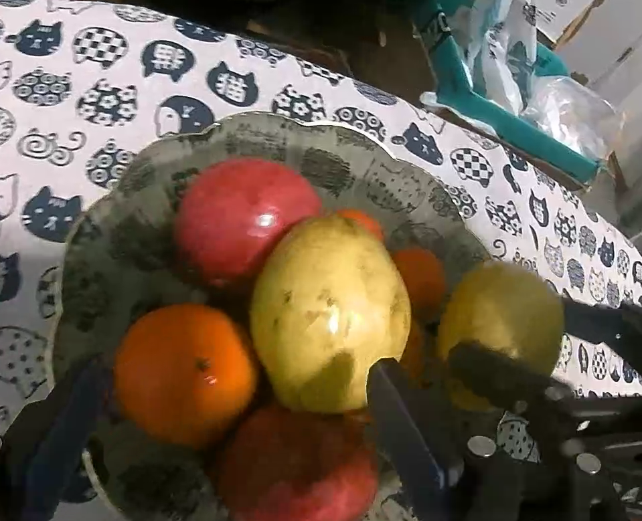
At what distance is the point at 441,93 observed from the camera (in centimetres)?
48.2

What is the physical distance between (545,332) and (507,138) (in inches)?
16.70

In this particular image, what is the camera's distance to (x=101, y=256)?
8.06 inches

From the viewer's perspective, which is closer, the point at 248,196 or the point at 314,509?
the point at 314,509

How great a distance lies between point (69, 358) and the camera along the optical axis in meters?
0.15

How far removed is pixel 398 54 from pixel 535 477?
0.61 metres

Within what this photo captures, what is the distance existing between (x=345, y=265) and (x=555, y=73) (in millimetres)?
795

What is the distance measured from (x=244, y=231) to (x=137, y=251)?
0.282ft

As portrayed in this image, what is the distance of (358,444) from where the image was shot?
151 millimetres

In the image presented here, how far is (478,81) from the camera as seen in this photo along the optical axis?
1.750 ft

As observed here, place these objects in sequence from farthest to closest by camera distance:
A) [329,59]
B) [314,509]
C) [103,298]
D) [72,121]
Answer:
[329,59] → [72,121] → [103,298] → [314,509]

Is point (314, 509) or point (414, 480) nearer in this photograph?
point (414, 480)

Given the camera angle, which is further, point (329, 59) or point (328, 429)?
point (329, 59)

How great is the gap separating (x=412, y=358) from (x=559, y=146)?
0.49 m

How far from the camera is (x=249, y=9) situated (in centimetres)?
65.5

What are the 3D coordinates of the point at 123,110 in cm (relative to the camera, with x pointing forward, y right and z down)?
(23.6, -12.7, -10.1)

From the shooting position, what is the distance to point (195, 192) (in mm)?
174

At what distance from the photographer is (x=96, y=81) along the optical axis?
232 millimetres

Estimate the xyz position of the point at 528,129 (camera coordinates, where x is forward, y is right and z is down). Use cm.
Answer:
(48.6, 28.8, -16.9)

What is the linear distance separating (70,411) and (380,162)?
235 millimetres

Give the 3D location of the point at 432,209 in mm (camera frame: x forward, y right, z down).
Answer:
(264, 74, -33)

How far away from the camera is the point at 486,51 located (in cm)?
49.3

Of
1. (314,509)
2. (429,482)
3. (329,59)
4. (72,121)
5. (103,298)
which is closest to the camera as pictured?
(429,482)
